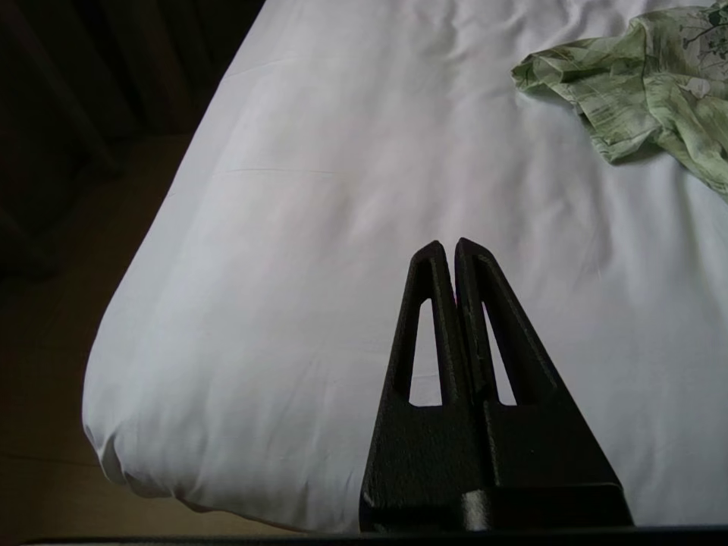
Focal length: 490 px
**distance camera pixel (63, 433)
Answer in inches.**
Roughly 34.9 in.

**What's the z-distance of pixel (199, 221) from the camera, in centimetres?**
33.1 cm.

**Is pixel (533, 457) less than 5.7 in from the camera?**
Yes.

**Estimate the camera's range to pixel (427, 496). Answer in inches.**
Depth: 2.7 in.

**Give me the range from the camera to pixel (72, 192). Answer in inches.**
It's roughly 44.9 in from the lens.

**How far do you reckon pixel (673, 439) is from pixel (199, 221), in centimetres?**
It comes to 31.6 cm.

